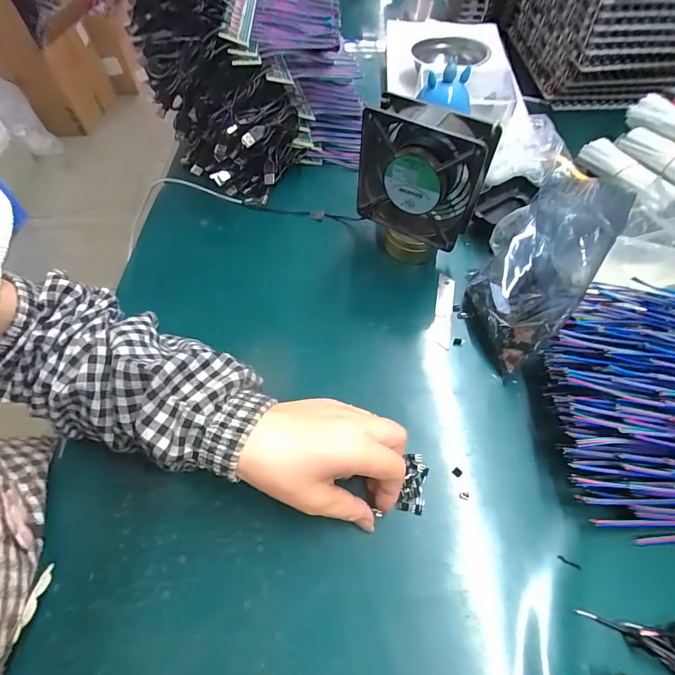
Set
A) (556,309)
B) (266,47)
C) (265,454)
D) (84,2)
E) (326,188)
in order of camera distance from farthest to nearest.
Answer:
(84,2) → (326,188) → (266,47) → (556,309) → (265,454)

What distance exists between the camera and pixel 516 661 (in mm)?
248

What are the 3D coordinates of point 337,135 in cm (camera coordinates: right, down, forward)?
(0.0, -28.7, 54.6)

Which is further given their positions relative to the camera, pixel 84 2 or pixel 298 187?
pixel 84 2

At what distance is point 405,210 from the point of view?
0.407m

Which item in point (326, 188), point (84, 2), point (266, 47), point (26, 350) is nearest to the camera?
point (26, 350)

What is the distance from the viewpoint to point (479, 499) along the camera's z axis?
30.5 cm

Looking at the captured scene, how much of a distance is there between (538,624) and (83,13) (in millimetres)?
2770

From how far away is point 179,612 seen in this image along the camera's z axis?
263 millimetres

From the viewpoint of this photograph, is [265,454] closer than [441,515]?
Yes

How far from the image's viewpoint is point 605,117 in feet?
2.076

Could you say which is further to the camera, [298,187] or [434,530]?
[298,187]

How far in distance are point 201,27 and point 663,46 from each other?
2.004 feet

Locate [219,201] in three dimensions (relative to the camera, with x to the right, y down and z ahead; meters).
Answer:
(-0.155, -0.179, 0.505)

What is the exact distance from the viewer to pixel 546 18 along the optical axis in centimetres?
62.7

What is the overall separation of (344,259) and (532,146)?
27.3cm

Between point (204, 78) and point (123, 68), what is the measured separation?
202.9 centimetres

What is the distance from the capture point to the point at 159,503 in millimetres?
302

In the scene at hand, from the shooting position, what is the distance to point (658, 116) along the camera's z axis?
0.488m

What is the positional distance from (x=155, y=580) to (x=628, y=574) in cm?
34.0

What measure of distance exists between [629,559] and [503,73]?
0.575 metres

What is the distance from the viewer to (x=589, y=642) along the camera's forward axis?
25.2 cm

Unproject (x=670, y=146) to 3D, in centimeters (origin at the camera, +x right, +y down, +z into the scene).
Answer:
(41.8, -24.0, 48.4)
